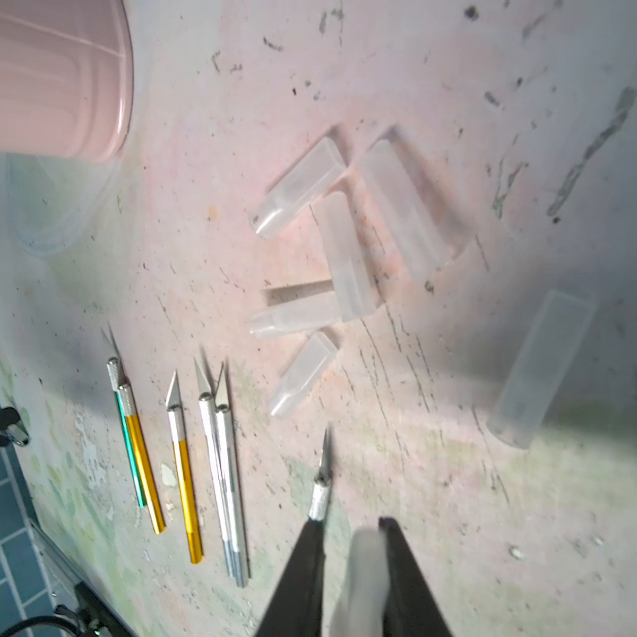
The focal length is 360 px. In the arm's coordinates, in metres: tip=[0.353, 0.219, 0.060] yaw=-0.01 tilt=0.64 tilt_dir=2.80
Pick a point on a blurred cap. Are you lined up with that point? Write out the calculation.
Blurred cap: pixel (364, 579)
Where the gripper would land if it went straight down: (417, 448)
Offset right in the picture ~ 0.015 m (as if seen from straight overhead; perspective puts the point's pixel left of the landing spot)
Offset up in the picture ~ 0.007 m (as if seen from straight overhead; perspective puts the point's pixel below the landing spot)
Picture right, in the arm's axes = (cos(yaw), sin(yaw)) = (cos(-0.01), sin(-0.01)) = (1.000, -0.010)
Picture up, in the arm's axes = (-sin(yaw), cos(yaw)) = (0.010, 1.000)
Move = offset right * picture right + offset up * picture up = 0.015 * (1.000, -0.010) + 0.007 * (0.010, 1.000) = (0.015, 0.007) m
Goal = tip + move = (0.353, 0.219) + (0.015, 0.007) = (0.368, 0.226) m
Length of the move = sqrt(0.015**2 + 0.007**2) = 0.017 m
Lined up (within 0.02 m)? 0.017 < 0.02, so yes
